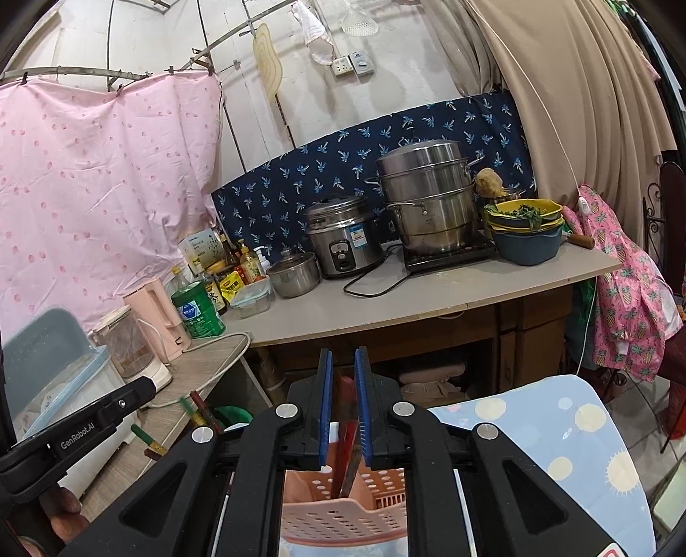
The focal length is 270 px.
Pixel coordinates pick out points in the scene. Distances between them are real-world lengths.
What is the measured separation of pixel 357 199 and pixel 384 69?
0.690 metres

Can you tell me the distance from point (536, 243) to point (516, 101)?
0.625m

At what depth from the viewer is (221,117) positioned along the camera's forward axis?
1134mm

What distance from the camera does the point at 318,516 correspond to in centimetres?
16.8

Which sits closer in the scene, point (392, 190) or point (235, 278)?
point (392, 190)

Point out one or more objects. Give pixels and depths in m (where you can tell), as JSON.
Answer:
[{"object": "basket", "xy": [341, 518], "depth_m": 0.170}, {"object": "red-handled knife", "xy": [347, 417]}]

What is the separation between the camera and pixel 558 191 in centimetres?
77.0

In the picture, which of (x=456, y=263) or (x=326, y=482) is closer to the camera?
(x=326, y=482)

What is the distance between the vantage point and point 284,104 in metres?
1.084

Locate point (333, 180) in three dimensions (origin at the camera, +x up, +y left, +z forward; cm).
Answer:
(40.7, 4.1, 108.5)

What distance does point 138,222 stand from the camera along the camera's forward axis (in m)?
0.783

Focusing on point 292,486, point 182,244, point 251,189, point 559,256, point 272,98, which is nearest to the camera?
point 292,486

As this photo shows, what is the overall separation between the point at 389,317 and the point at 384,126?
0.778 metres

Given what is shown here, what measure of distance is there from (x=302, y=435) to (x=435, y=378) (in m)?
1.117

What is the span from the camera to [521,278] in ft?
1.895

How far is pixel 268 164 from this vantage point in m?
1.105

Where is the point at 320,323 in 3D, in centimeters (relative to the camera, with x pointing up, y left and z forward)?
(-11.5, 5.9, 70.0)

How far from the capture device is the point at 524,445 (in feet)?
0.797
